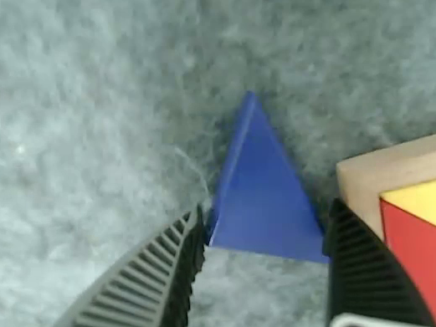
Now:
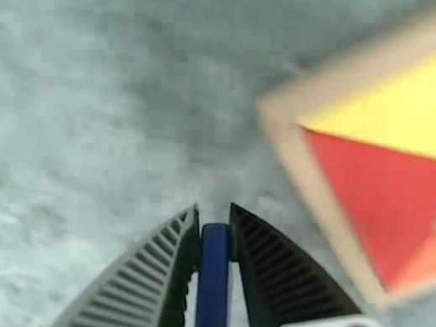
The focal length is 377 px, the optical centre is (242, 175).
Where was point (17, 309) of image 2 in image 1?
[0, 326]
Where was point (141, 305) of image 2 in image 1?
on the gripper
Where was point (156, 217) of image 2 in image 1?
hidden
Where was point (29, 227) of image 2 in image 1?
[46, 241]
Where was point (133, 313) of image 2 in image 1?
on the gripper
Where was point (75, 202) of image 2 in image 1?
[108, 224]
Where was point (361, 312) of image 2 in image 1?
on the gripper
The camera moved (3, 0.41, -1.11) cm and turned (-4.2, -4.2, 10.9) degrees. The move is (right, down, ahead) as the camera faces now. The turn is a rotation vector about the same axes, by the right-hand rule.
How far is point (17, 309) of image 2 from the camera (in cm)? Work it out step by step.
In image 1: (0, 326)
Lens distortion: small
Without the rotation = (0, 326) rotated by (4.2, 4.2, -10.9) degrees = (71, 327)
Shift in x = 71 - 17 = 54 px
Pixels from centre = 71 - 242 = -171 px
Depth = (focal length * move right - pixels from centre * move ahead) / shift = (377 * 3 - (-171) * (-1.11)) / 54 = (1131 - 189.81) / 54 = 941.19 / 54 = 17.4 cm
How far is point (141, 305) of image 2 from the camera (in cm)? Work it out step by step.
In image 1: it moves with the camera, so can't triangulate
Depth ~ 8.6 cm
